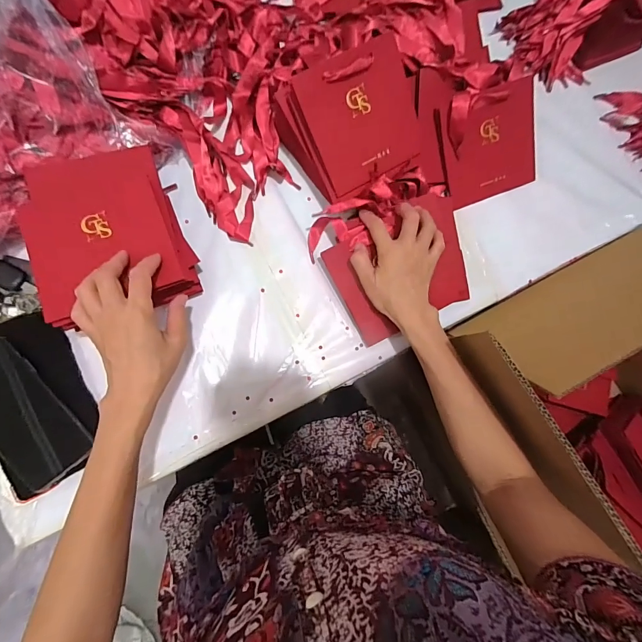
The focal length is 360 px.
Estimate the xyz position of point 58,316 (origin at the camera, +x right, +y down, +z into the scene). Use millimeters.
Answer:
(-269, -4, 368)

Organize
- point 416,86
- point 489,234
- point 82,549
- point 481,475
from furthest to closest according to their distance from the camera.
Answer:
point 489,234, point 416,86, point 481,475, point 82,549

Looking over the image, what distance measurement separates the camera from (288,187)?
505 mm

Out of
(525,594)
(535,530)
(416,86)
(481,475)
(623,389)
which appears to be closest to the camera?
(525,594)

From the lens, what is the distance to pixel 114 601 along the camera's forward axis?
1.014 ft

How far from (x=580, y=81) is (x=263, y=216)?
565mm

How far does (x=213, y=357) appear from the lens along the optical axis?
46.0 cm

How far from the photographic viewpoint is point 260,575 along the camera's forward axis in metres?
0.297

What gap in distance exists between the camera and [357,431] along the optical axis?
21.78 inches

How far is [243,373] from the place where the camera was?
0.462 metres

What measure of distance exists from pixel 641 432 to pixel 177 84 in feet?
3.029

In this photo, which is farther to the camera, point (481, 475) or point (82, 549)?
point (481, 475)

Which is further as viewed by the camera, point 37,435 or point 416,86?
point 416,86

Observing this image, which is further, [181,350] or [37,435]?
[37,435]

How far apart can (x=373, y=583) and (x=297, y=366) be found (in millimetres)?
267

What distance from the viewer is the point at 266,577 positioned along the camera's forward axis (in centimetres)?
29.1

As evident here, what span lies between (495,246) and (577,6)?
1.214 feet

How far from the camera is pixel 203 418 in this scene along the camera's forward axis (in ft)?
1.471

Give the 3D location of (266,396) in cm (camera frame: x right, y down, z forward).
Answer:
(-7.0, 9.6, 46.0)

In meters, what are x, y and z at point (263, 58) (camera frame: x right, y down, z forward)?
(-0.076, -0.350, 0.479)

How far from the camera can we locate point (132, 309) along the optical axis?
334 mm

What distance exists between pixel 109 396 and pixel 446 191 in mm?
495

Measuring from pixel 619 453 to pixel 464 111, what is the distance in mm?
634
